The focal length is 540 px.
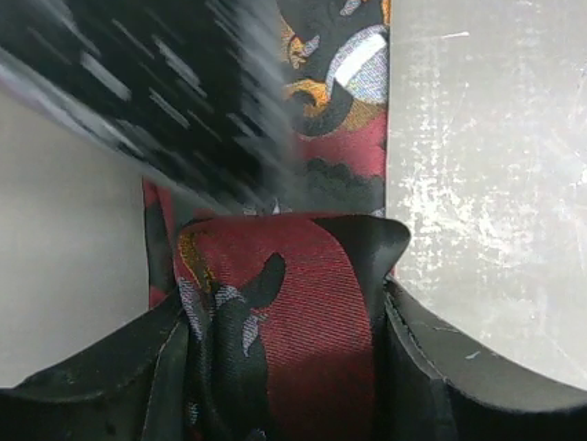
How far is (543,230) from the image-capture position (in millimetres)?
153

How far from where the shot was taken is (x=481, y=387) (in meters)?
0.068

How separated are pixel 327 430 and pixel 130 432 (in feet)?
0.133

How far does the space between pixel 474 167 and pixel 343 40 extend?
0.052 meters

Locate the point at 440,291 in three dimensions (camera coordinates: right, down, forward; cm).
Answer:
(4.2, 2.0, 15.6)

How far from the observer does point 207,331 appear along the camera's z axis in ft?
0.321

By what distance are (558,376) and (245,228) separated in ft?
0.365

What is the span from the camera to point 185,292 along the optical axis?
10.3 cm

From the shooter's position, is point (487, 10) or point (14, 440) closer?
point (14, 440)

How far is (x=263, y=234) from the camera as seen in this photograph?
105 millimetres

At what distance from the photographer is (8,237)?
15.4cm

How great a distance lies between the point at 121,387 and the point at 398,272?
0.335 ft

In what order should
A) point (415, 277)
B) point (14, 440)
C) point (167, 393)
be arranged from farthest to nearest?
point (415, 277)
point (167, 393)
point (14, 440)

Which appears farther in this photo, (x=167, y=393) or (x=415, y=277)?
(x=415, y=277)

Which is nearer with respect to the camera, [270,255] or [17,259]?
[270,255]

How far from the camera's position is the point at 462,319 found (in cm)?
15.7

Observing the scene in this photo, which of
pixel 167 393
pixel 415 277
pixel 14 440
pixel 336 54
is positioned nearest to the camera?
pixel 14 440

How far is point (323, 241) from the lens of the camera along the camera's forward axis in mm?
102

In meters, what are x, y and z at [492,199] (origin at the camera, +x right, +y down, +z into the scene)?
(0.056, -0.006, 0.152)

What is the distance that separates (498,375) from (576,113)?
0.339 ft

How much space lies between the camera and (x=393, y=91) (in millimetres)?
148

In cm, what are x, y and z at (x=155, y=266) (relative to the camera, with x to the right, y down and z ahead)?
(-3.9, 1.3, 15.1)

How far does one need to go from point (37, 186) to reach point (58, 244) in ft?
0.057
